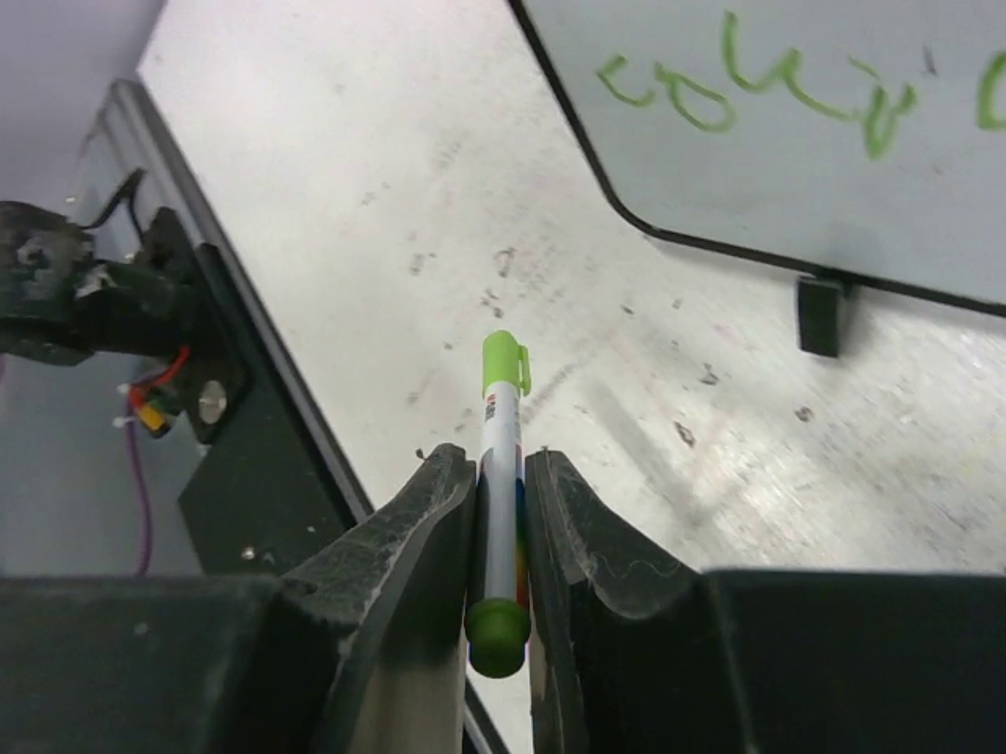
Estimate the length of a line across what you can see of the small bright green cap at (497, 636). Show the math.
Physical size ≈ 1.1 cm
Opposite edges: (497, 599), (497, 677)
Size in the image = 677 - 599 = 78 px
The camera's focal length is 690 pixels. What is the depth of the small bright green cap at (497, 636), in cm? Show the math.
Distance from the camera = focal length × physical size / size in the image = 690 × 1.1 / 78 = 9.7 cm
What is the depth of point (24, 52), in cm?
57.4
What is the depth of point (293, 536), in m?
0.403
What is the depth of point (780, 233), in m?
0.214
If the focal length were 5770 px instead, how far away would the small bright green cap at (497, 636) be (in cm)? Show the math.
Distance from the camera = focal length × physical size / size in the image = 5770 × 1.1 / 78 = 81.4 cm
